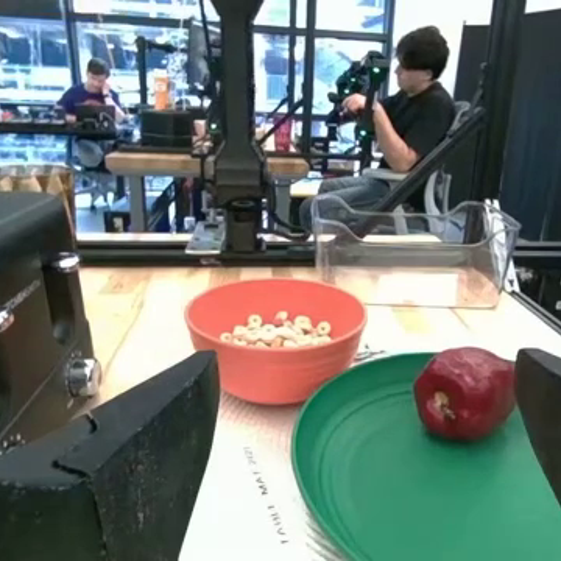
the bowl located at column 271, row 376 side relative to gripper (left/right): Left.
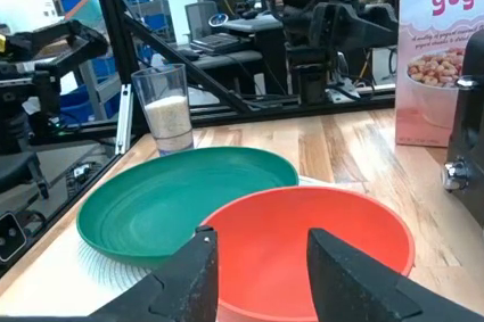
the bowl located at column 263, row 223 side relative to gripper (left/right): Right.
